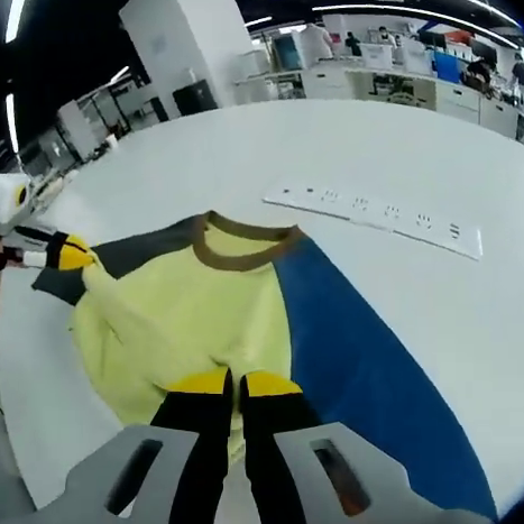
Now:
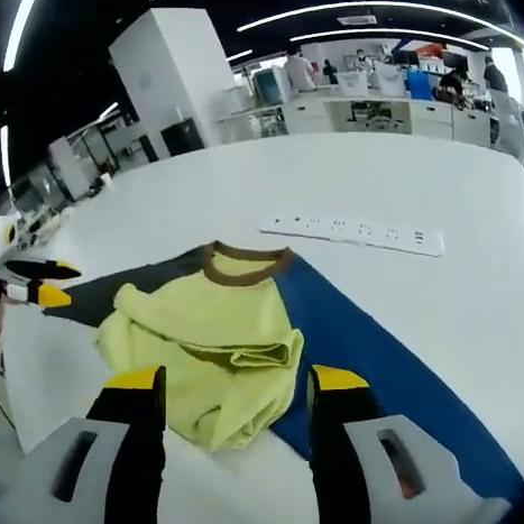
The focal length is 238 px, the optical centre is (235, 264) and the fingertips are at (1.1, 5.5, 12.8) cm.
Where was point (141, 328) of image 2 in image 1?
[115, 314]
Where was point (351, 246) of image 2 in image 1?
[375, 231]
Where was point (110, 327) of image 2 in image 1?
[81, 311]
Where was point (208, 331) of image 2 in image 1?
[190, 323]
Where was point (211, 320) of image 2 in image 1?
[195, 310]
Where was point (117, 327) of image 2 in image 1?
[88, 311]
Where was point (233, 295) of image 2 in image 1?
[225, 281]
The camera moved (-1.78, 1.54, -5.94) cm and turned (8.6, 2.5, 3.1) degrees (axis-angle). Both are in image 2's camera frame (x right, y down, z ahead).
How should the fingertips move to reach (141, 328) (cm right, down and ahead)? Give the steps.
In image 1: (115, 314)
Lens distortion: too large to triangulate
Depth by eye ≈ 29.7 cm
Right of the camera ≈ -12.6 cm
Down from the camera ≈ 8.6 cm
Offset = (right, down, depth) − fingertips = (-12.6, 8.6, 29.7) − (1.1, 5.5, 12.8) = (-13.7, 3.1, 16.9) cm
Would closing now pinch that exact spot? no
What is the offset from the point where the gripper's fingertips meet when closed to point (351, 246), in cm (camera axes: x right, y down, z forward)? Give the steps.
In image 1: (375, 231)
Lens distortion: too large to triangulate
Depth by eye ≈ 29.6 cm
Right of the camera ≈ 15.9 cm
Down from the camera ≈ -2.5 cm
Offset = (right, down, depth) − fingertips = (15.9, -2.5, 29.6) − (1.1, 5.5, 12.8) = (14.8, -8.0, 16.8) cm
Would closing now pinch that exact spot? no
